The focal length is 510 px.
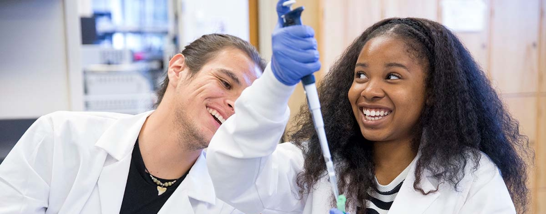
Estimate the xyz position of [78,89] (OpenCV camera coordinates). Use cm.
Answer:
(-80, -7, 208)

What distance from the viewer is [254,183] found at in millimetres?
1096

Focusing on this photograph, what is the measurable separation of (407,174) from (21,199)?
99 cm

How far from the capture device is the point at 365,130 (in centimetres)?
116

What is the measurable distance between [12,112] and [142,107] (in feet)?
4.28

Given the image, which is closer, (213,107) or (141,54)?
(213,107)

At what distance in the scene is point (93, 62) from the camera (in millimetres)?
4145

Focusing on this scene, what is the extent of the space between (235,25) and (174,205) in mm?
3980

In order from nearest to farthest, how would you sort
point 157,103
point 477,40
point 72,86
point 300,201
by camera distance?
point 300,201
point 157,103
point 72,86
point 477,40

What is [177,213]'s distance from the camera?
1.38m

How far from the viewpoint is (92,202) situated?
1375 mm

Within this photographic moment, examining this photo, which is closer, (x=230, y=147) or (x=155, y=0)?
(x=230, y=147)

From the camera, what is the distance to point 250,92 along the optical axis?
100cm

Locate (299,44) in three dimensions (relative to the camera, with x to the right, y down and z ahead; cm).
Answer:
(5, -11, 91)

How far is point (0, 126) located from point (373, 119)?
4.77 ft

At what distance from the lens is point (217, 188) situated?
43.1 inches

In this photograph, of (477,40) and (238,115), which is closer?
(238,115)

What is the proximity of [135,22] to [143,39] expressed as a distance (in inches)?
15.6

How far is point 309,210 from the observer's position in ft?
4.17

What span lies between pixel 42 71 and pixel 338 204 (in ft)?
5.08

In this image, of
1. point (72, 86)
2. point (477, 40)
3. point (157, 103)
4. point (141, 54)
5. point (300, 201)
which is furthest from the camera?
point (141, 54)

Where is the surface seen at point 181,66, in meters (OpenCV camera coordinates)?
(-0.28, -0.12, 1.55)

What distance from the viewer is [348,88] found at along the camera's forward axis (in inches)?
51.9
